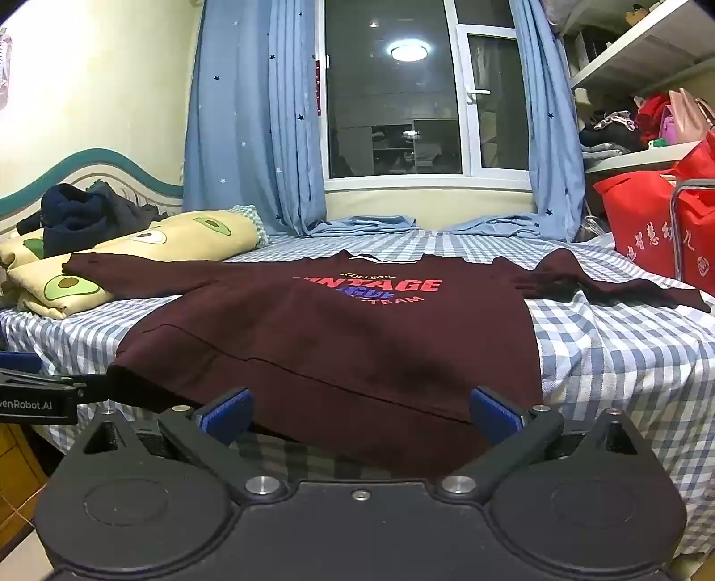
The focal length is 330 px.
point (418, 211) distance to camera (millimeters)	1754
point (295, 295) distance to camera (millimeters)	370
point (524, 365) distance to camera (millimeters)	277
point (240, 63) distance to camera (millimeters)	1530
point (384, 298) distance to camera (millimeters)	491
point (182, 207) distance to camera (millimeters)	1841
